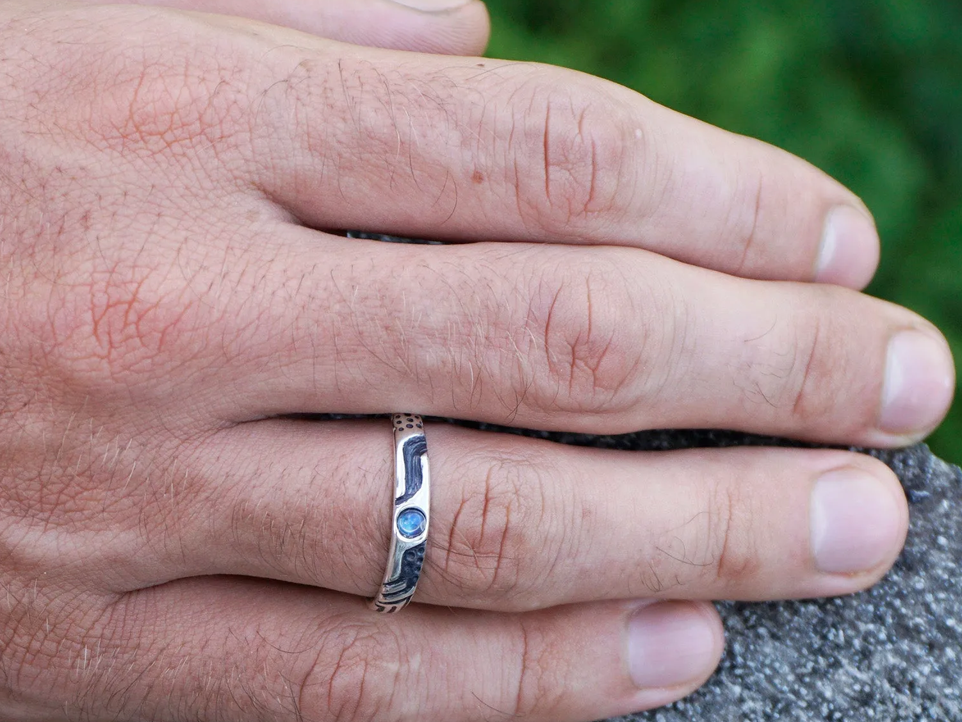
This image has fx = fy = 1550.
the silver ring at [407, 514] longest visible dimension:
2 centimetres
depth of the silver ring at [407, 514]:
17 centimetres
